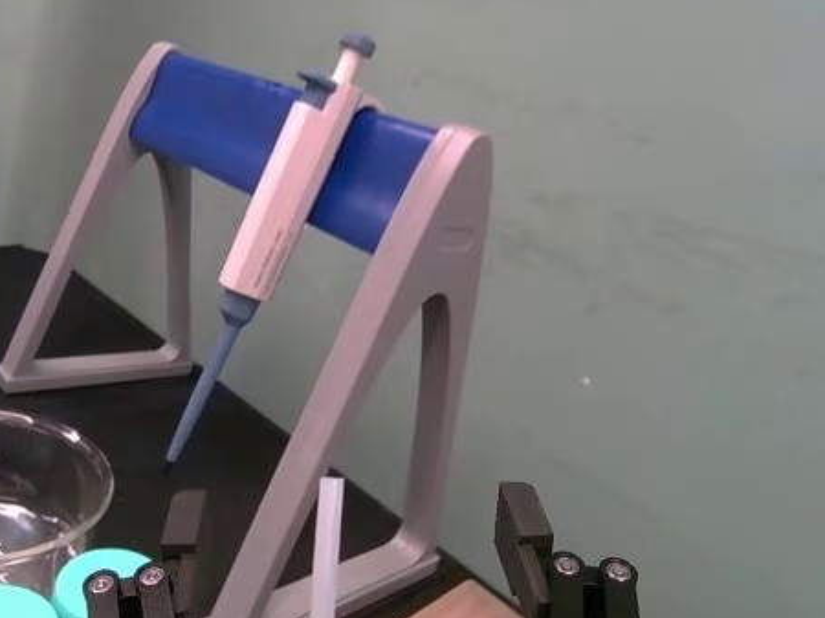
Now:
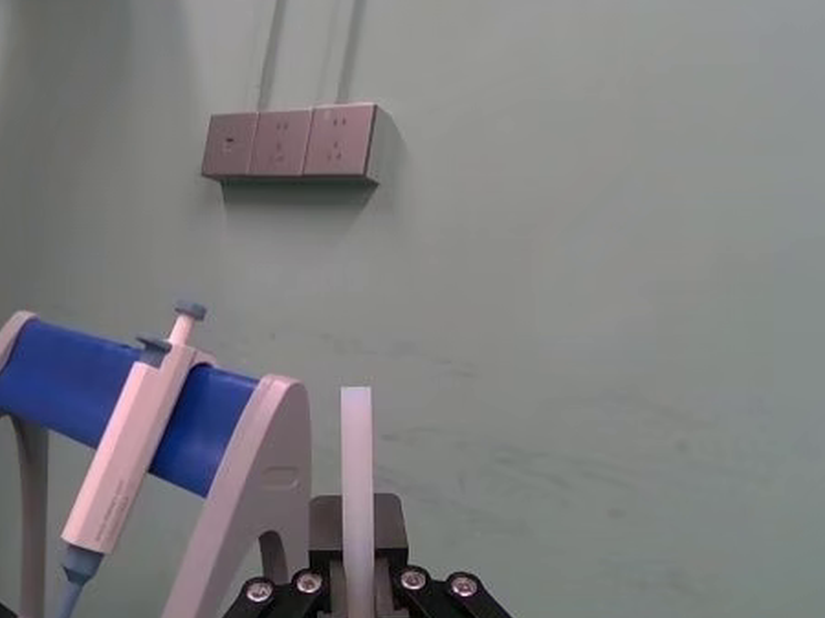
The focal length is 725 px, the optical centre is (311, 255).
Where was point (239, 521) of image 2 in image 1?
[408, 285]
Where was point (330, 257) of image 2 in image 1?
out of view
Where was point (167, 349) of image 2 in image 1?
[332, 89]
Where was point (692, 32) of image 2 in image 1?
out of view
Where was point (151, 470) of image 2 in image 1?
[309, 219]
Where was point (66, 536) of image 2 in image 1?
[224, 280]
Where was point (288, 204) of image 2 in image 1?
out of view
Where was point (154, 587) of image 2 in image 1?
[284, 322]
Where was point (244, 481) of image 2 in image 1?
[418, 241]
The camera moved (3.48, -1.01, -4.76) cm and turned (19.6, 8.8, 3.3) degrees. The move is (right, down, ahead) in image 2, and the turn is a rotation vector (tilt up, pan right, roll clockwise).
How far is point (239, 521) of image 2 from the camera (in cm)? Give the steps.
Match in image 1: (408, 285)
Lens distortion: small
Corrected for the turn = (408, 285) rotated by (-19.6, -8.8, -3.3) degrees = (307, 543)
Disparity in x = 307 - 239 = 68 px
Pixels from centre = 307 - 311 = -4 px
Depth = (focal length × move right - pixels from centre × move ahead) / disparity = (725 × 3.48 - (-4) × (-4.76)) / 68 = (2523 - 19.04) / 68 = 2503.96 / 68 = 36.8 cm
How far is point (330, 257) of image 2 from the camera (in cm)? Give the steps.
Match in image 1: out of view, so can't triangulate
Depth by eye ≈ 87.3 cm
